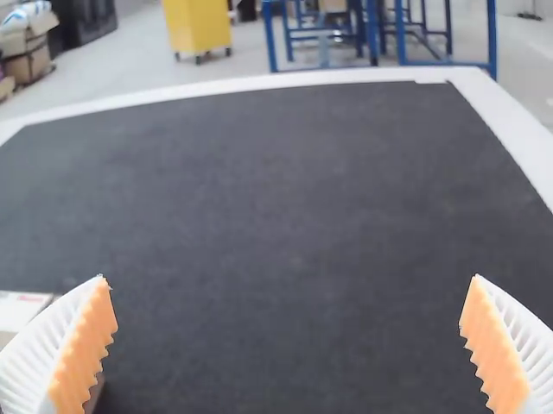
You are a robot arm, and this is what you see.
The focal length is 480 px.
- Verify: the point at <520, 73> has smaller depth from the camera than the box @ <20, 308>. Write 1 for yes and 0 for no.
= 0
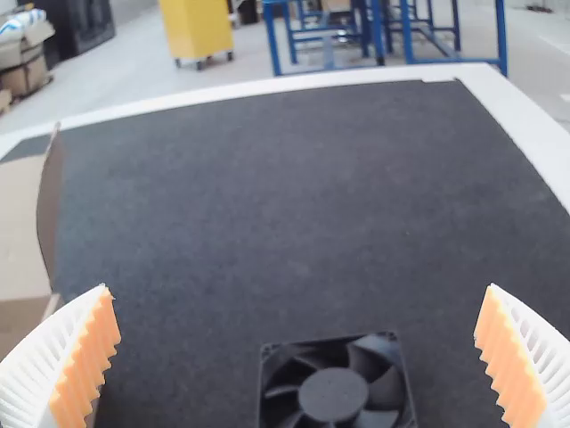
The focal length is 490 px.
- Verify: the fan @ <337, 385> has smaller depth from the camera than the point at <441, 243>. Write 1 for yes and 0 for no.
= 1
